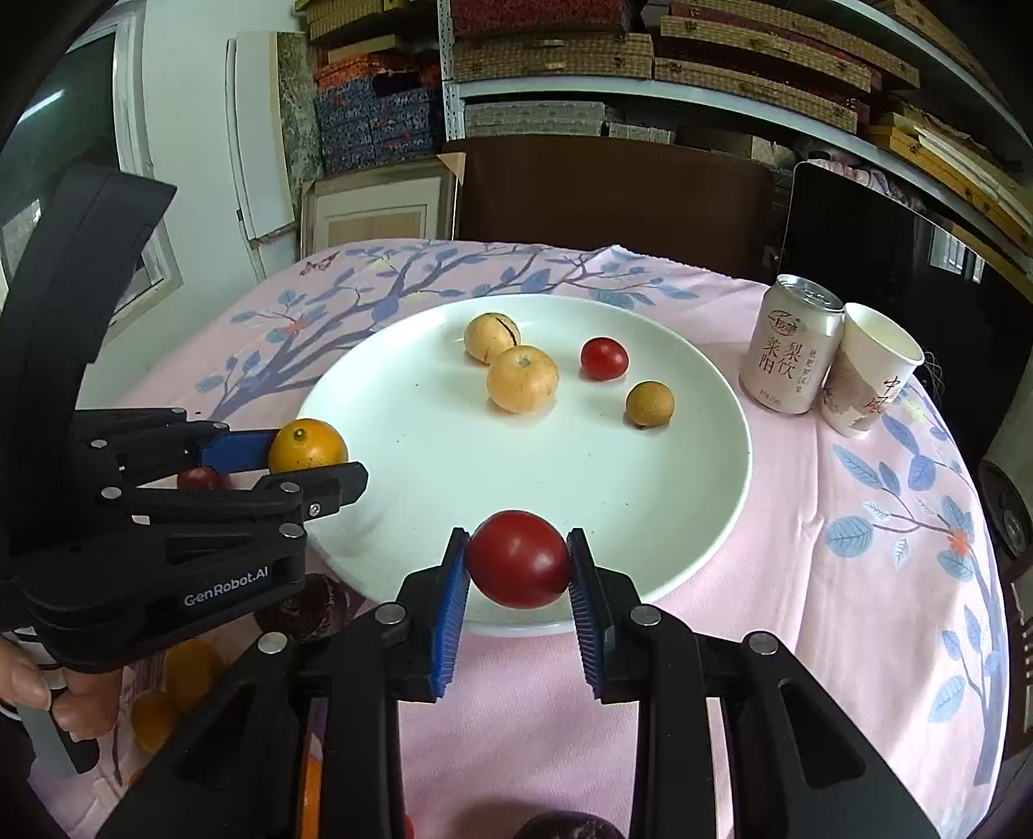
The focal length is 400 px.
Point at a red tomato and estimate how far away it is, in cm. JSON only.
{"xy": [518, 560], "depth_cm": 10.0}
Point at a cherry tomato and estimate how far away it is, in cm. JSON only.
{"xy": [604, 359], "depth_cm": 24.9}
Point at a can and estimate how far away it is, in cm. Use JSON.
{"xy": [798, 330], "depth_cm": 20.2}
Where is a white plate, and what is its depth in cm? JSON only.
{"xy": [654, 499], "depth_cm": 19.3}
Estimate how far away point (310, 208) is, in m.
1.083
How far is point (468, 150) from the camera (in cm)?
88.9
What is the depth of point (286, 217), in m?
1.101
